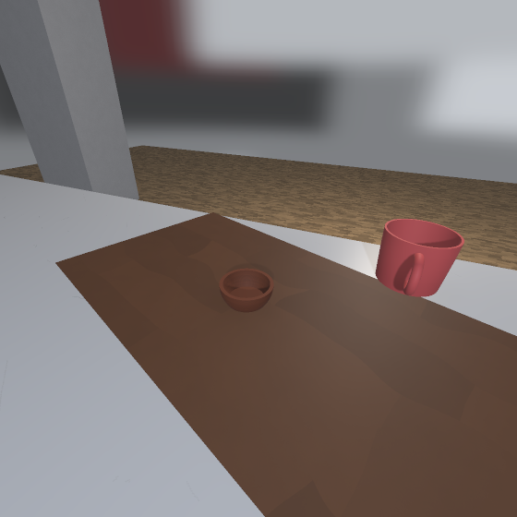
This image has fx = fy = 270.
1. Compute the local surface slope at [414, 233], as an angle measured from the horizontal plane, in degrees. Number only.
87
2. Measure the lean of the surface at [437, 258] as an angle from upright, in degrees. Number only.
3
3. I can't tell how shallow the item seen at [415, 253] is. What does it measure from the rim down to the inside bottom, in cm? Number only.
6.4
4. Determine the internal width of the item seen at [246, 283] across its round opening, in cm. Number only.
5.2
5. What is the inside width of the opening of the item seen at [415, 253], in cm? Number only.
7.8
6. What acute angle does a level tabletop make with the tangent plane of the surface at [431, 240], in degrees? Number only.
86
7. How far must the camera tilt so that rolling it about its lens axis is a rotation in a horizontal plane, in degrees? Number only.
60
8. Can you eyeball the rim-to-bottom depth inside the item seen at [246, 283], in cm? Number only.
2.0
